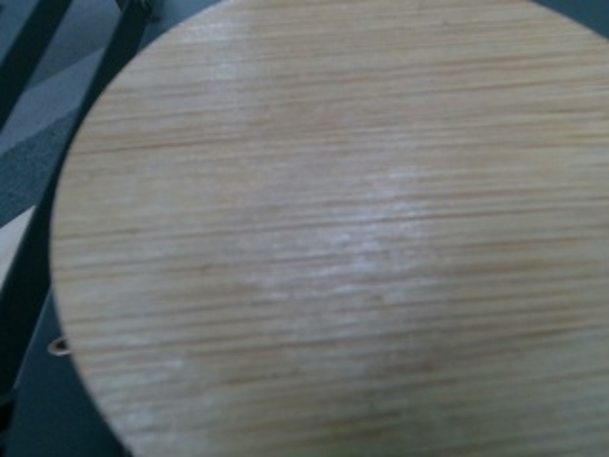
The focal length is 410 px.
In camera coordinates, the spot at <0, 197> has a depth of 1.16m.
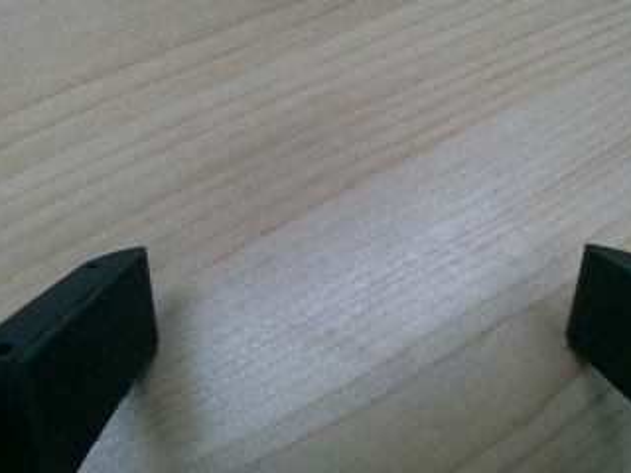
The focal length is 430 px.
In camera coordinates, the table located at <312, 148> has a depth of 0.15m.
